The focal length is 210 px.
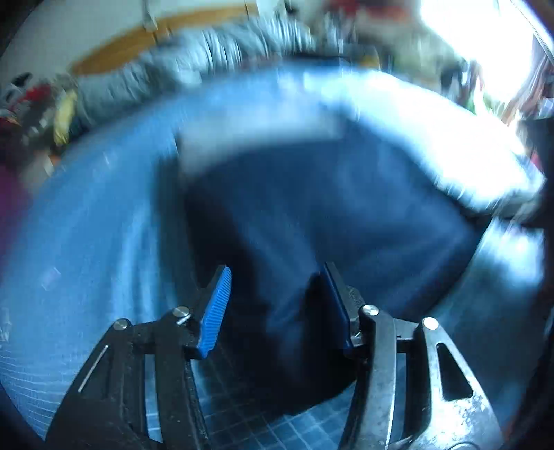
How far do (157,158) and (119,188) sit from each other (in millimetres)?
94

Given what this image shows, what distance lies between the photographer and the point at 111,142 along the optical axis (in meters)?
0.51

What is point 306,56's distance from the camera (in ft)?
2.97

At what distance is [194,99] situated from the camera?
630 mm

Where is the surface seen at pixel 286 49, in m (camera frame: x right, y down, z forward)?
(0.074, -0.940, 0.875)

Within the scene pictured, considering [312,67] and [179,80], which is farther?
[312,67]

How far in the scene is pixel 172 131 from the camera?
0.43 metres

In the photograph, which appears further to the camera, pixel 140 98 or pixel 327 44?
pixel 327 44

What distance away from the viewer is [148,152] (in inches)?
14.80

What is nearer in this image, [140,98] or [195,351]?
[195,351]

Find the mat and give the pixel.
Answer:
[86, 225]

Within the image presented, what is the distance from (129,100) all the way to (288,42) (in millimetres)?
861

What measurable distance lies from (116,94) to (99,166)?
0.56 m

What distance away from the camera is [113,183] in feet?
1.02

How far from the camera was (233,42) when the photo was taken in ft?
2.52

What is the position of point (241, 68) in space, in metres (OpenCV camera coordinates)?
(-0.161, -0.799, 0.892)

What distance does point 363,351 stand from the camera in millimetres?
64

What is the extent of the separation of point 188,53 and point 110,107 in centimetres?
42.7
